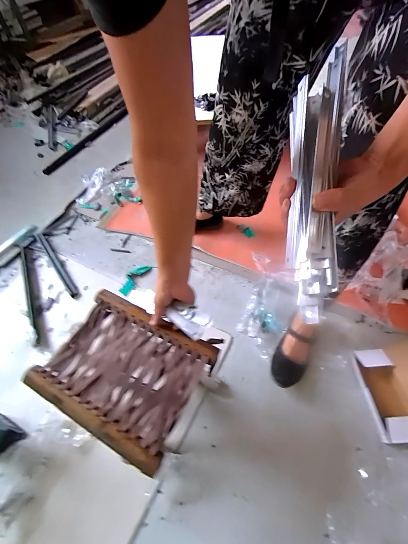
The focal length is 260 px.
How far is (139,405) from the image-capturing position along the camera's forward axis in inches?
18.58

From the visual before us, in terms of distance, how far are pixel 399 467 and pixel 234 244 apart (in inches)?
31.29

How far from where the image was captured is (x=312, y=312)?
0.289 metres

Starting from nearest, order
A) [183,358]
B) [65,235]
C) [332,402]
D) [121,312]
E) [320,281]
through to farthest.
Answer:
[320,281] → [183,358] → [121,312] → [332,402] → [65,235]

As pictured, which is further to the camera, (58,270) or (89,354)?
(58,270)

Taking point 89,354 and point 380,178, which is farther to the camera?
point 89,354

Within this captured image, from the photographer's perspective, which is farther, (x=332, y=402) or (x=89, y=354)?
(x=332, y=402)

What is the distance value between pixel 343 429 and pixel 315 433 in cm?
7.1

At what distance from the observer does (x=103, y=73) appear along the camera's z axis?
205.0 cm

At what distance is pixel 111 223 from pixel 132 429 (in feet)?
3.080

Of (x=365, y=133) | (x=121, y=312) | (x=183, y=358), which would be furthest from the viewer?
(x=121, y=312)

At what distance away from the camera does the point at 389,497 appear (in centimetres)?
54.7

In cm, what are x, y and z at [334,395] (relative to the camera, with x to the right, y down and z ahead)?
(35.0, 33.0, 68.6)

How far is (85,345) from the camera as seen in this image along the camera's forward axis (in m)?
0.562

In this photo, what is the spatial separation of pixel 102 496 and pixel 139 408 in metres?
0.328

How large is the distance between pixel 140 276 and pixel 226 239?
0.367 meters

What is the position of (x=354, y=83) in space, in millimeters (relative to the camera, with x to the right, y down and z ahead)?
(246, -306, 430)

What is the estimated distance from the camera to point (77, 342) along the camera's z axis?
559mm

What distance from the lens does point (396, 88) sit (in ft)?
1.182

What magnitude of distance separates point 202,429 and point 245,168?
0.695m

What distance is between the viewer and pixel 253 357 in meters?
0.776

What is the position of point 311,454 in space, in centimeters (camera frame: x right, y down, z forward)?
(26.0, 44.3, 61.9)

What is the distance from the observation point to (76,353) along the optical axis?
54.9 centimetres
